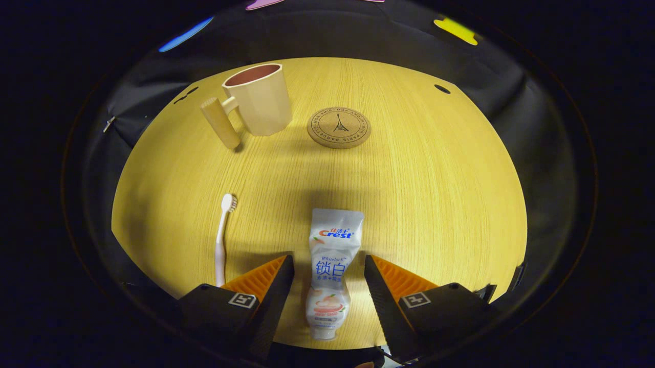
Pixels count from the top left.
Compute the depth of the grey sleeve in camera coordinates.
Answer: I can't answer that: there isn't a grey sleeve in the photo.
Along the optical axis, what's the offset from the spot at pixel (x=359, y=241) to the spot at pixel (x=300, y=81)?
Answer: The spot at pixel (x=300, y=81) sits 13.5 centimeters further back.
Where in the image can you see the cream cup?
Answer: (x=258, y=99)
Find a white toothbrush. Give the pixel, then the depth in centimeters.
Answer: (x=220, y=251), 14.5 centimeters
Give the pixel coordinates of a round cork coaster.
Answer: (x=339, y=127)
Where in the image can you see the wooden desktop?
Answer: (x=435, y=194)
